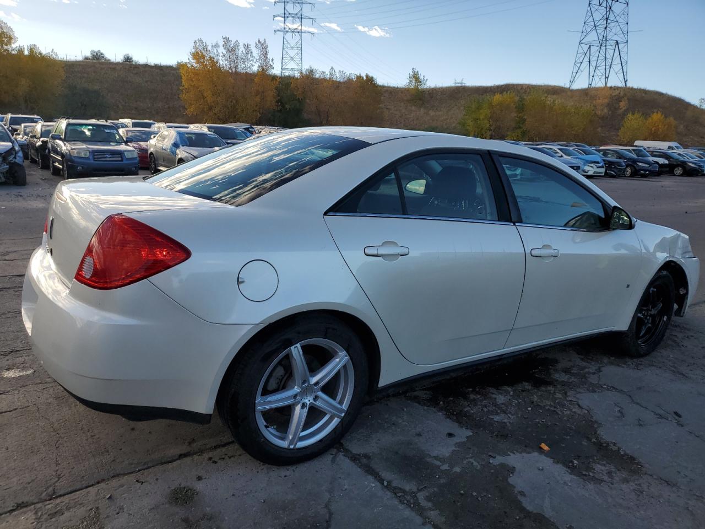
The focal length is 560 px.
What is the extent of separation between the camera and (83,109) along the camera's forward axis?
2579 inches

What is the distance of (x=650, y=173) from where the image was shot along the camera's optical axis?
112ft

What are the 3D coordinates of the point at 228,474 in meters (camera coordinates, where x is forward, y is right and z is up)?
(2.61, -0.58, -0.98)

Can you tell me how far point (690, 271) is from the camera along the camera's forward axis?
4598mm

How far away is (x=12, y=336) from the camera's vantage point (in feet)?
13.1

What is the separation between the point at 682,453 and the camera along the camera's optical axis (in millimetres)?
3121

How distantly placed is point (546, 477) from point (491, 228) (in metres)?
1.34

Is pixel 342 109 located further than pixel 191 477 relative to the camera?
Yes

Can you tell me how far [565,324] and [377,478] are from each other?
1763mm

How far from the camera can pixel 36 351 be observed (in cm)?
253

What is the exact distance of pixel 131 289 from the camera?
221 cm

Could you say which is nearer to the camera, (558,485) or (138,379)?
(138,379)

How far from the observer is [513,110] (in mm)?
62281

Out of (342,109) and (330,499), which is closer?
(330,499)

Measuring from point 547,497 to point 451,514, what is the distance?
50 cm

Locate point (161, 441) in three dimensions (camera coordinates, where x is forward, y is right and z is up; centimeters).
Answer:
(285, -97, -90)

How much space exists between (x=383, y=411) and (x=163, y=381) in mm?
1458

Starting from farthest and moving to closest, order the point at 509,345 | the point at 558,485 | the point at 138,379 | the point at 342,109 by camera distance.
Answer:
1. the point at 342,109
2. the point at 509,345
3. the point at 558,485
4. the point at 138,379

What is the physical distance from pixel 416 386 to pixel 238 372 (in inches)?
62.0

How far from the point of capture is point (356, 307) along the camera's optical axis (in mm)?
2615

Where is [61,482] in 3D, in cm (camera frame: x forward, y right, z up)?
(247, -128, -96)

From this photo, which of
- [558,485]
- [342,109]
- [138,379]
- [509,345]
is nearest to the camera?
[138,379]

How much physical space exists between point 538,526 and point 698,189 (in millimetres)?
28634
